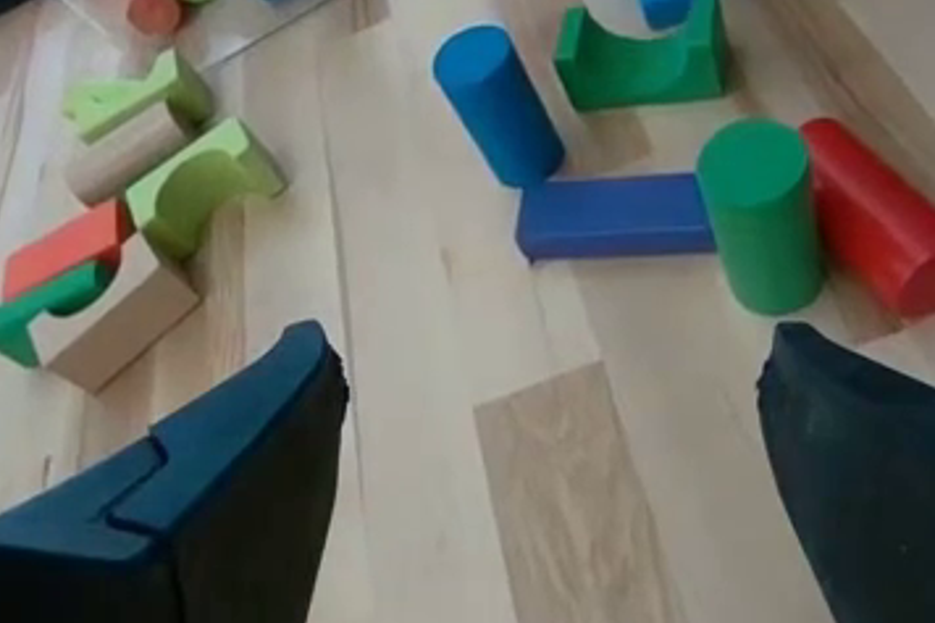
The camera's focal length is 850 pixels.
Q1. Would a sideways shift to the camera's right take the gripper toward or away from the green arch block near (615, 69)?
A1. toward

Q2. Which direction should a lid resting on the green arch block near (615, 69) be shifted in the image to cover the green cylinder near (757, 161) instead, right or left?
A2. right

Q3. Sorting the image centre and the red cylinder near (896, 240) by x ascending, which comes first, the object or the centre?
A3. the centre

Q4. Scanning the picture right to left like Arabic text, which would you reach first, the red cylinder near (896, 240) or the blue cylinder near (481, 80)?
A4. the red cylinder

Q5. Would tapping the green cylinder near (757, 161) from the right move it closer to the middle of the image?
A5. yes

